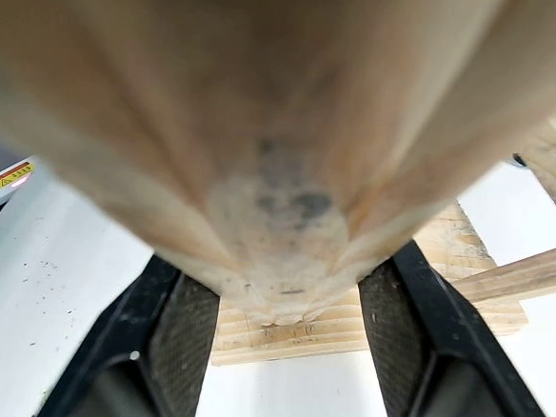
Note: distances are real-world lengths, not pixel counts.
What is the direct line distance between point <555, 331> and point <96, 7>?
About 13.4 in apart.
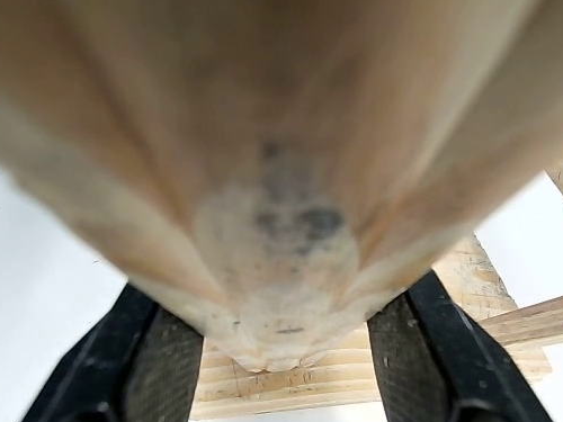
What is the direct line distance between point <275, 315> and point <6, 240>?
About 10.5 in apart.
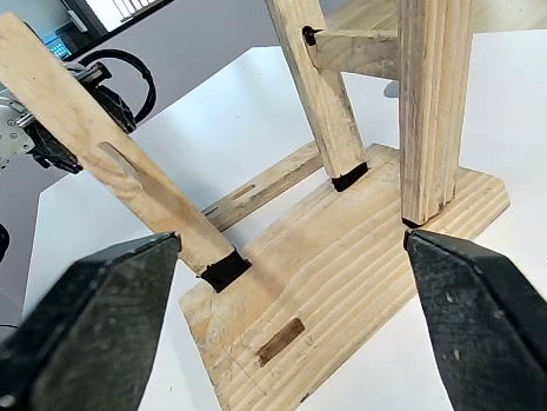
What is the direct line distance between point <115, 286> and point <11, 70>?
About 8.6 in apart.
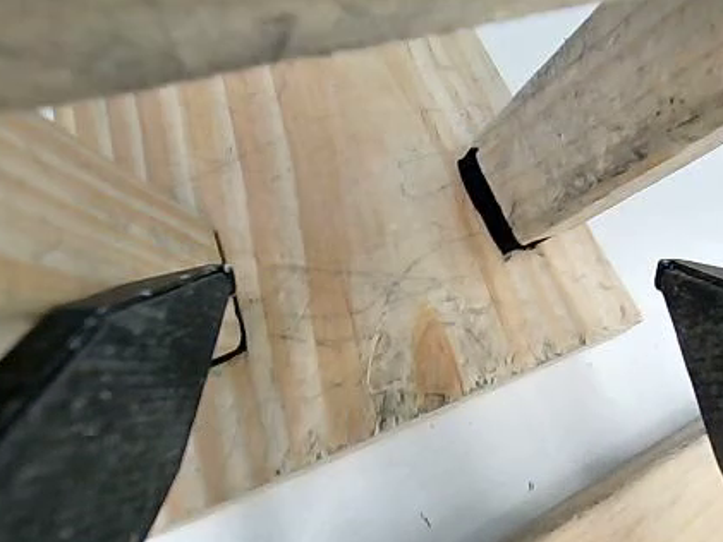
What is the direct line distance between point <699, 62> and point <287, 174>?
About 4.4 in apart.
